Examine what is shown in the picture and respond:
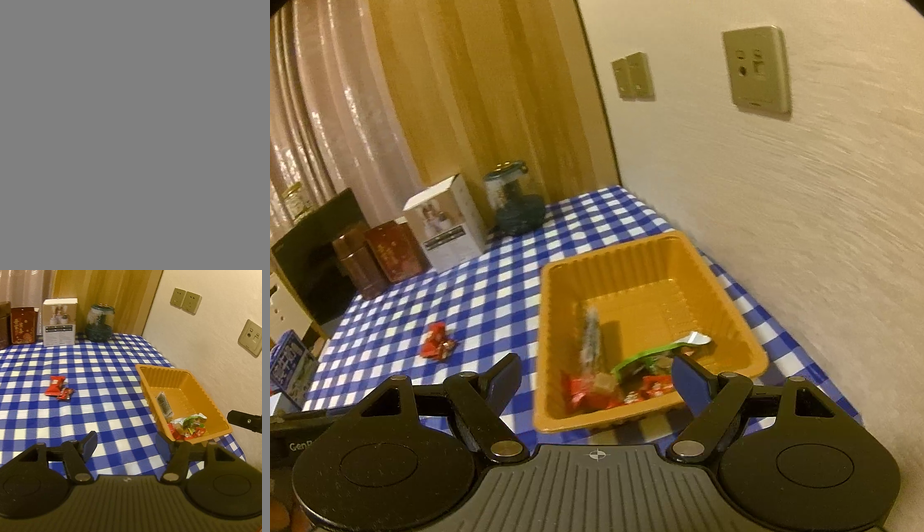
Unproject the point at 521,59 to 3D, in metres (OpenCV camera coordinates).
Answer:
(-0.181, -0.503, 0.616)

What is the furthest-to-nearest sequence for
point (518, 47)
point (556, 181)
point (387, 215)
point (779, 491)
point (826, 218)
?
point (387, 215) → point (556, 181) → point (518, 47) → point (826, 218) → point (779, 491)

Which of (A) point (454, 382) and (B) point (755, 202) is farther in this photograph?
(B) point (755, 202)

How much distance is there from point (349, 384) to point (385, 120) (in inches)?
55.55

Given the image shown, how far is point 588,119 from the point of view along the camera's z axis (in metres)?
0.74

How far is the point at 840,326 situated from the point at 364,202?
1.98m

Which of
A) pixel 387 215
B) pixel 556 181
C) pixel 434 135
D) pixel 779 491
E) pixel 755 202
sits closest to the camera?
pixel 779 491

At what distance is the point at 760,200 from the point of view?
31.0 cm

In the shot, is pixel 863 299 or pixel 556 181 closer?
pixel 863 299

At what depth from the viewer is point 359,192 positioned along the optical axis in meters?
1.34

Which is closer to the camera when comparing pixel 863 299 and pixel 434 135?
pixel 863 299

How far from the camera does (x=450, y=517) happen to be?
33mm

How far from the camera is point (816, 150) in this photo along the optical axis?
20.4cm

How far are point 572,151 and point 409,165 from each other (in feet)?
3.75

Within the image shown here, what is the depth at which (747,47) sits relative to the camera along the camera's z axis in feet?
0.71

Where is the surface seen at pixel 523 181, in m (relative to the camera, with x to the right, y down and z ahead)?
(-0.163, -0.193, 0.670)

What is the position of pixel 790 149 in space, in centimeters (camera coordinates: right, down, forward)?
(18.1, -11.2, 23.4)

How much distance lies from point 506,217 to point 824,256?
0.64 meters

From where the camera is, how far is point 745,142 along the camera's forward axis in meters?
0.30

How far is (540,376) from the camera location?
0.29 metres

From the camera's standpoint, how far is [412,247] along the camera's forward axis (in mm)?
671

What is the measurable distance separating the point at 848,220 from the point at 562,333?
1.090 feet

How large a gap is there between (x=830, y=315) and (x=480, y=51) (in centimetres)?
83.1
